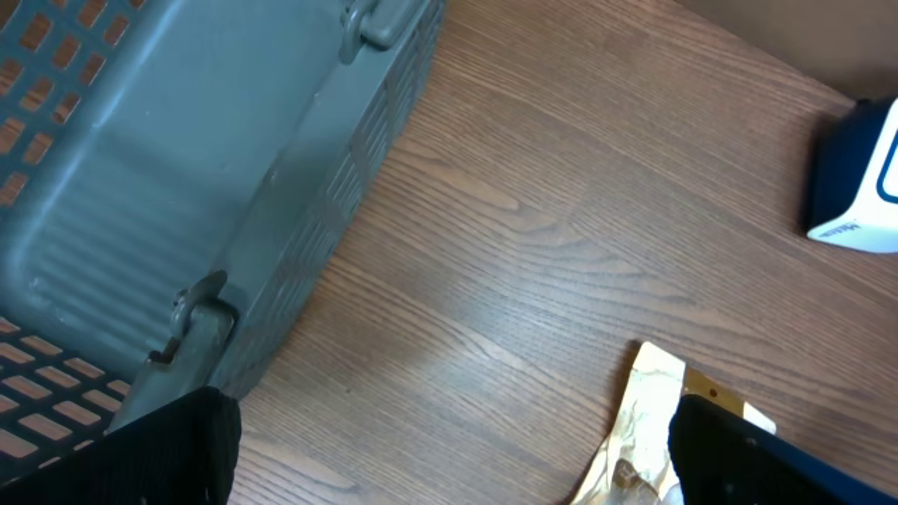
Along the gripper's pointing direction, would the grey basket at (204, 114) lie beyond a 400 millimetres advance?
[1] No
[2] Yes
1
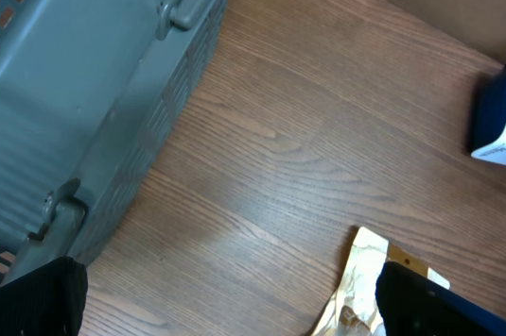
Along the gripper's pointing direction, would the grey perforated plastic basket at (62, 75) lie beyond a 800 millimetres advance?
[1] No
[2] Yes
1
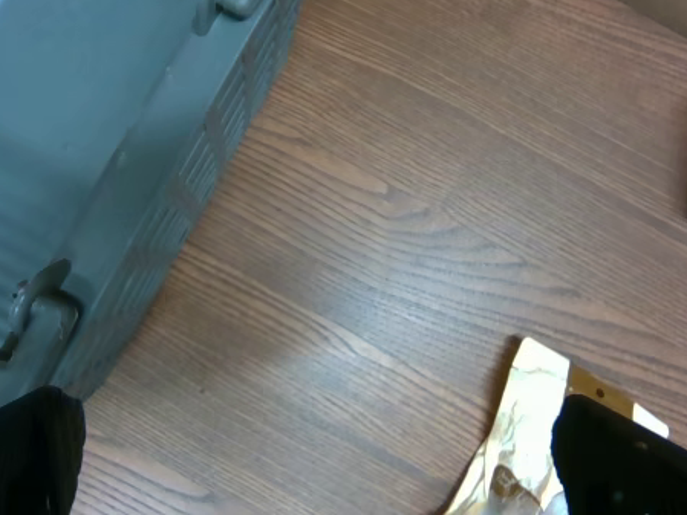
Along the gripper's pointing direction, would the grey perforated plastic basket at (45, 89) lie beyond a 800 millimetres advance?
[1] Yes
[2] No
2
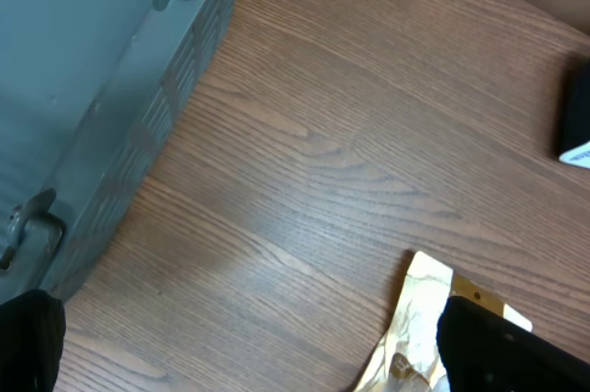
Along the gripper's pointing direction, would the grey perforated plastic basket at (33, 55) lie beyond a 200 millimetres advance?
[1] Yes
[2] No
1
